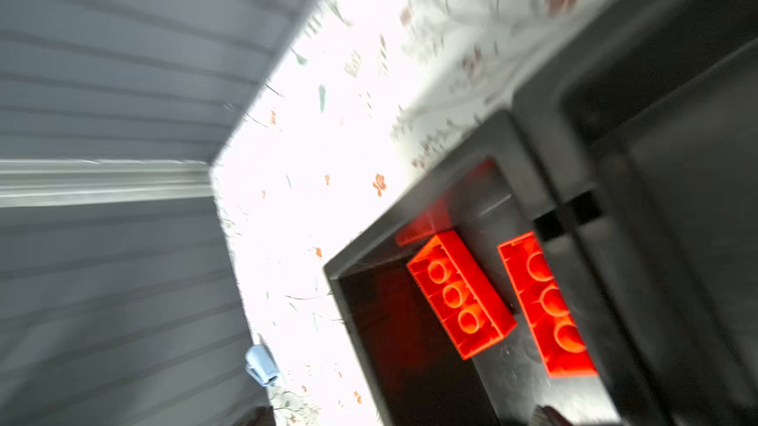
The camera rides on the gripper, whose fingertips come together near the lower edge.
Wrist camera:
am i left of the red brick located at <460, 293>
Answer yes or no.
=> yes
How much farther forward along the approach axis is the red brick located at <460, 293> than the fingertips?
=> 8.0cm
